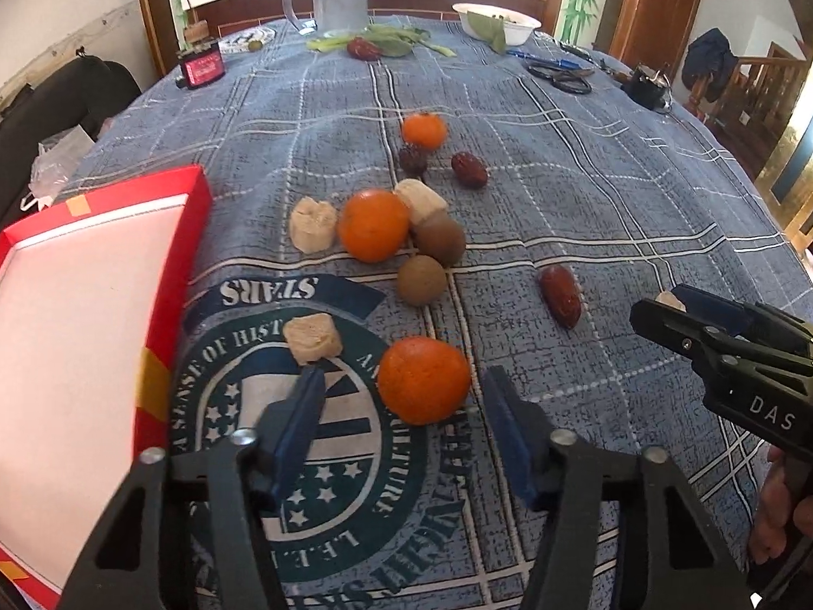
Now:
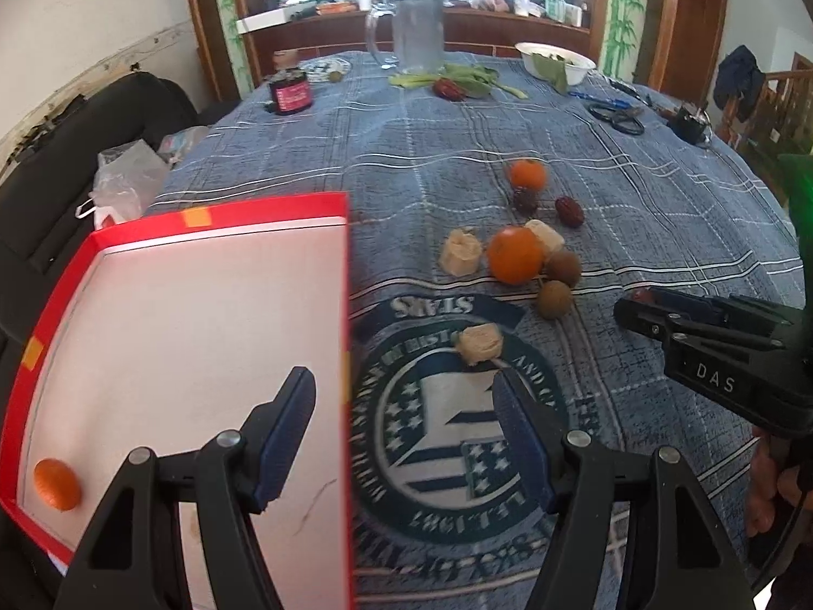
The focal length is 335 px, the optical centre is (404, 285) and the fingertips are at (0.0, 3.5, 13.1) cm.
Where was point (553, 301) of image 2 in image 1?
[416, 282]
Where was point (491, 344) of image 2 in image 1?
[319, 340]
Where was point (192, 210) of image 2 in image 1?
[74, 198]
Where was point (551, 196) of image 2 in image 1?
[450, 153]
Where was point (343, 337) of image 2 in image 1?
[149, 332]
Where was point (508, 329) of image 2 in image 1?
[356, 318]
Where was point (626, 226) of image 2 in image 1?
[549, 188]
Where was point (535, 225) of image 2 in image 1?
[408, 186]
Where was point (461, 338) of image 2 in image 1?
[286, 332]
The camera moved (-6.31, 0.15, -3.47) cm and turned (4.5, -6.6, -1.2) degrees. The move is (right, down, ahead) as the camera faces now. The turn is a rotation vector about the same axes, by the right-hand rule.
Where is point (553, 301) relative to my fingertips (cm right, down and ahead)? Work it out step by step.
Same point in image 1: (416, 282)
Lens distortion: too large to triangulate
Depth by eye ≈ 17.5 cm
Right of the camera ≈ 8.4 cm
Down from the camera ≈ 0.9 cm
Offset = (right, down, depth) − fingertips = (8.4, 0.9, 17.5) − (0.0, 3.5, 13.1) = (8.4, -2.6, 4.4) cm
If I closed now, would that point be between the fingertips? no
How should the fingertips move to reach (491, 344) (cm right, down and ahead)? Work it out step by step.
Same point in image 1: (319, 340)
Lens distortion: small
With the camera's turn undone = (319, 340) rotated by (-4.5, 6.6, 1.2) degrees = (357, 365)
Shift in x = 357 − 491 = -134 px
Pixels from centre = 357 − 404 = -47 px
Depth = (focal length × move right − pixels from centre × move ahead) / shift = (335 × (-6.31) − (-47) × (-3.47)) / (-134) = (-2113.85 − 163.09) / (-134) = -2276.94 / (-134) = 17.0 cm
Right of the camera ≈ 4.6 cm
Down from the camera ≈ 3.1 cm
Offset = (right, down, depth) − fingertips = (4.6, 3.1, 17.0) − (0.0, 3.5, 13.1) = (4.6, -0.4, 3.9) cm
If I closed now, would that point be between the fingertips? no
